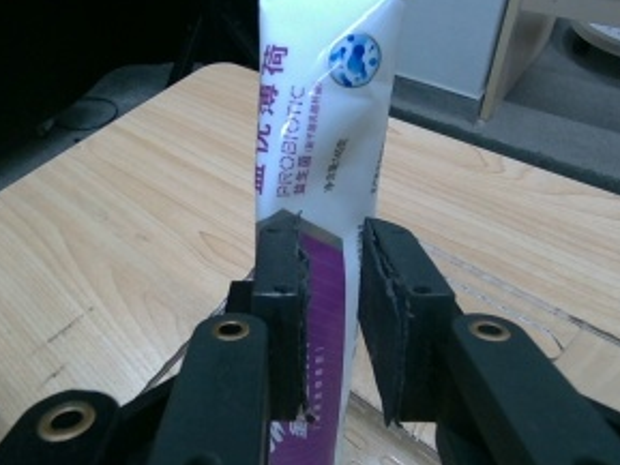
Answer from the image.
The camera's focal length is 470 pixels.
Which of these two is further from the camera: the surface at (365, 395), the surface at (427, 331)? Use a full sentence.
Of the surface at (365, 395) and the surface at (427, 331), the one with the larger depth is the surface at (365, 395).
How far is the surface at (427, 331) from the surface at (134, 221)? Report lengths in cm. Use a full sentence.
A straight line from the surface at (427, 331) to the surface at (134, 221) would be 27.6 cm long.
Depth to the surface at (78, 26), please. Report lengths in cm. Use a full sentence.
The photo places the surface at (78, 26) at a depth of 128.9 cm.
